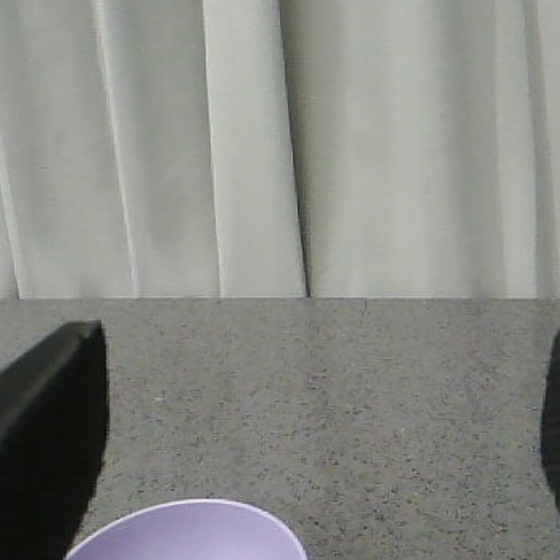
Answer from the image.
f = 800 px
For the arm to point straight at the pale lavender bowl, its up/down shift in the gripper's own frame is eleven inches down.
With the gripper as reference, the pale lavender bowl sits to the left.
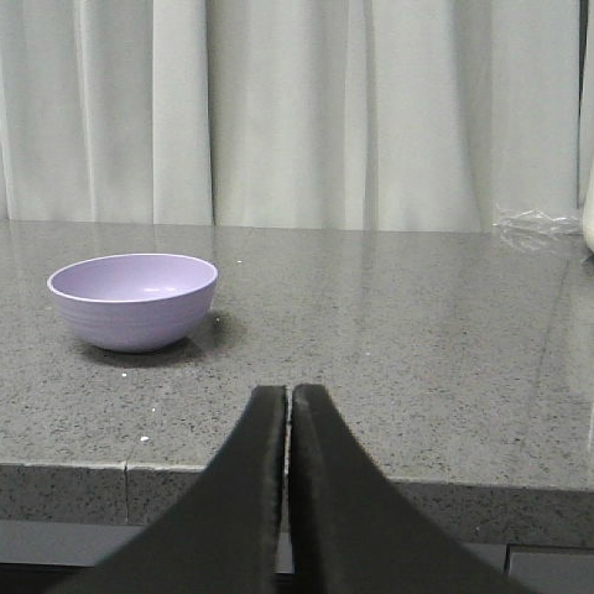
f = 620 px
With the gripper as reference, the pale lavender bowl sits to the left.
